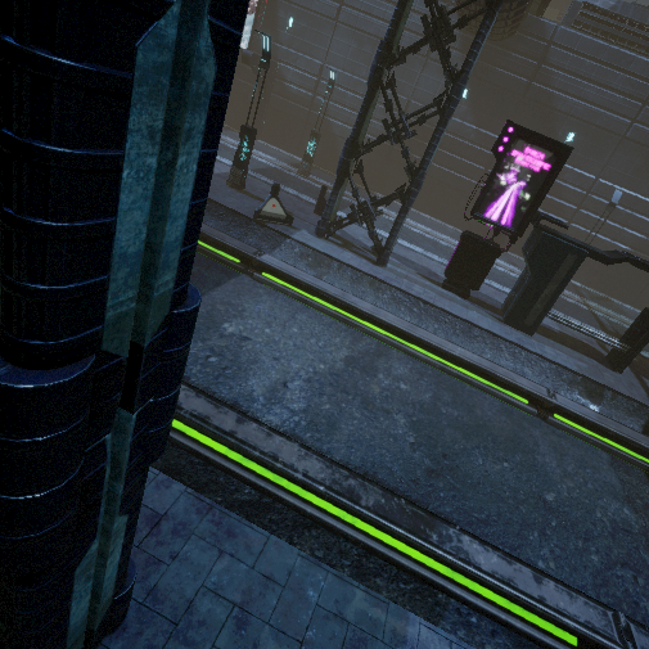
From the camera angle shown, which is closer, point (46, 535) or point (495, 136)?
point (46, 535)

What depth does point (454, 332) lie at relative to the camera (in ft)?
45.0

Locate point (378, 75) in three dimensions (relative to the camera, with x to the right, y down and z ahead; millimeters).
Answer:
(1735, -7955, 12612)

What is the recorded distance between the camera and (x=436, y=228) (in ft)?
79.5

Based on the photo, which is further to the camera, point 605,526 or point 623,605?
point 605,526

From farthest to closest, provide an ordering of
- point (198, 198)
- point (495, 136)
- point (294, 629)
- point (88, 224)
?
point (495, 136) → point (294, 629) → point (198, 198) → point (88, 224)

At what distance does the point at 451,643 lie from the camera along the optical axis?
198 inches

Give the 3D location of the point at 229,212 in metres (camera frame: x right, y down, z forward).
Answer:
(-3.41, -4.10, 14.99)

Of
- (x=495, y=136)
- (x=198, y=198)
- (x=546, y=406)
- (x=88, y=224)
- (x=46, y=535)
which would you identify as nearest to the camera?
(x=88, y=224)

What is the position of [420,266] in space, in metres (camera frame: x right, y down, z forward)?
(4.06, -2.45, 16.85)

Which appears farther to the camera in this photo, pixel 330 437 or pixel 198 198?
pixel 330 437

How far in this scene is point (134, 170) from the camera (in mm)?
1539

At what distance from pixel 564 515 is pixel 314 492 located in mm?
6124

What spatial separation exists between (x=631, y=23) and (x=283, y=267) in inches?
919

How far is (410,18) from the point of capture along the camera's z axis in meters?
22.6

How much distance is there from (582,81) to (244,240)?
20877mm

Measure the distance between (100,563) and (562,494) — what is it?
390 inches

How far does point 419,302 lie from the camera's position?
45.8ft

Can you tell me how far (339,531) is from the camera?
6847 millimetres

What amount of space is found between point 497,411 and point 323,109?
74.1 feet

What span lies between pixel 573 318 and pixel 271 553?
18.0 metres

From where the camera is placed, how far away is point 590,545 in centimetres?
853

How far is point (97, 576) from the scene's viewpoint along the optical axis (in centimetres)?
331
